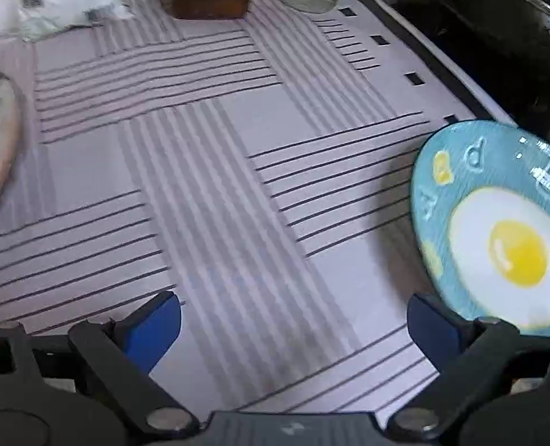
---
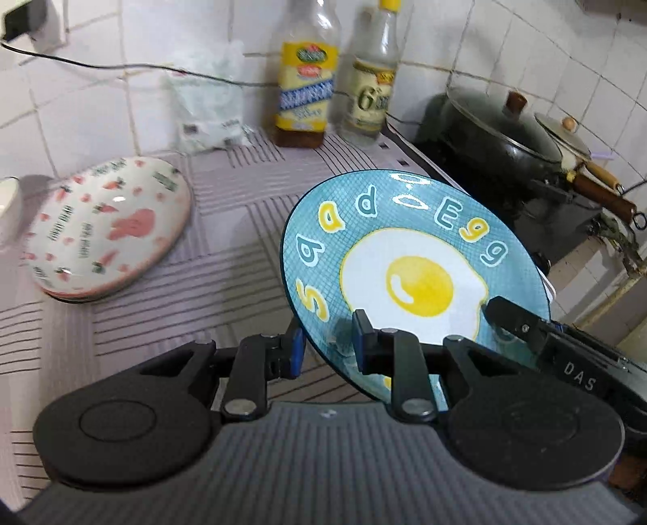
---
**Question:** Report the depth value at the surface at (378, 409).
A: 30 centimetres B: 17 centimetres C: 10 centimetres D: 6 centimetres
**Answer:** D

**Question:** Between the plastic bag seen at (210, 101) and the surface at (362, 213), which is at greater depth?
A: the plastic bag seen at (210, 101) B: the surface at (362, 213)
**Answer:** A

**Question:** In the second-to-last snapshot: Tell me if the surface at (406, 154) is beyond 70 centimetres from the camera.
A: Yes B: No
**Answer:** B

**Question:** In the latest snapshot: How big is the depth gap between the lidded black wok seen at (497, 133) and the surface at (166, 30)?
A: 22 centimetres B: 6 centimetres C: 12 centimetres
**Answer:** C

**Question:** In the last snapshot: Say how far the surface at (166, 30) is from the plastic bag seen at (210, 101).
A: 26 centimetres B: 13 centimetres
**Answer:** B

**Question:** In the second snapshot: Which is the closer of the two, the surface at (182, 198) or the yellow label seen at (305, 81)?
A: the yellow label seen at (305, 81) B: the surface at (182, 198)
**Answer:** B

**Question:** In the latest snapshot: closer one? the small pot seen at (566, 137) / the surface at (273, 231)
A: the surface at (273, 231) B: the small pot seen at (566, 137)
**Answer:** A

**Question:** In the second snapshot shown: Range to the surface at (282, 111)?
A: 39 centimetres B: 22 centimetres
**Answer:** A

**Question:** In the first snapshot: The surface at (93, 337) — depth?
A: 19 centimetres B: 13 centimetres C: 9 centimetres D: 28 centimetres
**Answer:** C

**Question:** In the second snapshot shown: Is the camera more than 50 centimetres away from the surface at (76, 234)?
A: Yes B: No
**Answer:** B

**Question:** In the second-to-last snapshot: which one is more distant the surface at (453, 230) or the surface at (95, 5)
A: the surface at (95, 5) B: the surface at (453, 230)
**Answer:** A

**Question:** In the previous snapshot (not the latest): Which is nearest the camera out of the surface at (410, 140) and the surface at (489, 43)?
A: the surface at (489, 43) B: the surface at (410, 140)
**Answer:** B

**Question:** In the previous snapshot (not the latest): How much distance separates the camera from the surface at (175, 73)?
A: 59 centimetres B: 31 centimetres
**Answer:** B

